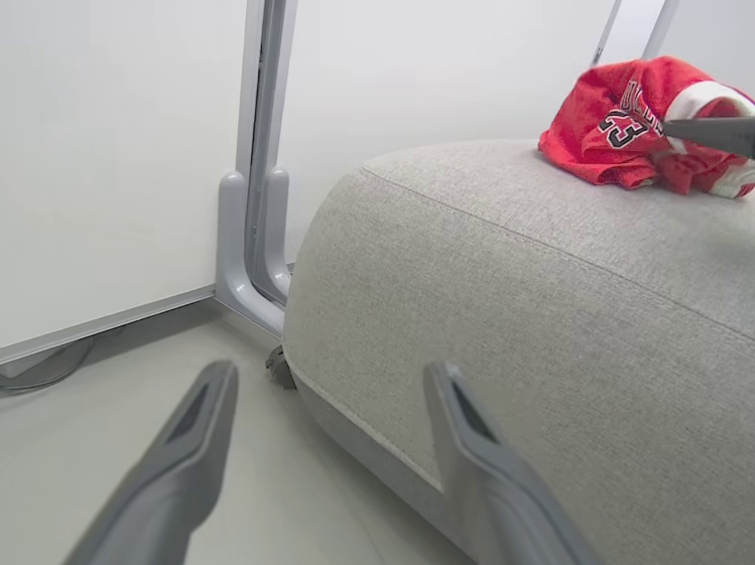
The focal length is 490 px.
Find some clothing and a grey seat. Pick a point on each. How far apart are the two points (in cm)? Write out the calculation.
Clothing: at (605, 140), depth ≈ 38.1 cm
Grey seat: at (722, 351), depth ≈ 26.9 cm
Offset in the image plane ≈ 16.3 cm
Depth offset = 38.1 - 26.9 = 11.2 cm
Straight-line distance = √(offset in the image plane² + depth offset²) = √(16.3² + 11.2²) = 19.8 cm
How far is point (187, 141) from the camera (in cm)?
56.9
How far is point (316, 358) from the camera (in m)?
0.483
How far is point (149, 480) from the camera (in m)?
0.075
